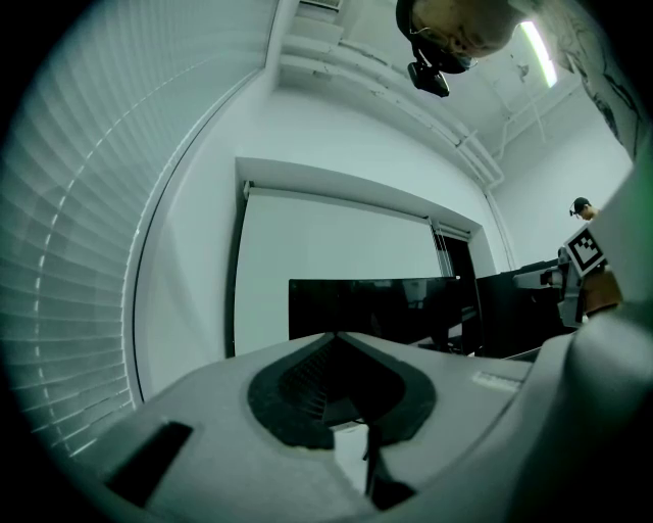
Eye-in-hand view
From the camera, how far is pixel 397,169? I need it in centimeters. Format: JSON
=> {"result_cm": 89.7}
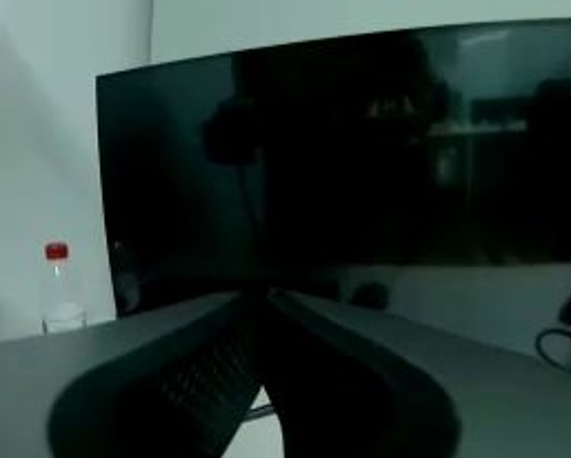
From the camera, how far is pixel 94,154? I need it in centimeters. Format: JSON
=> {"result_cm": 68.4}
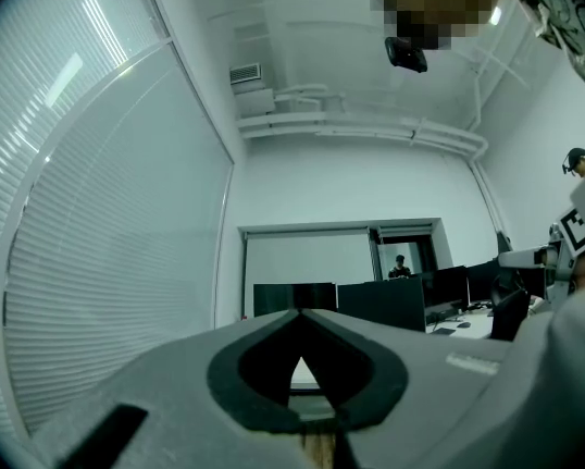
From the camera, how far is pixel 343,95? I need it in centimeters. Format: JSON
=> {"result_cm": 141.8}
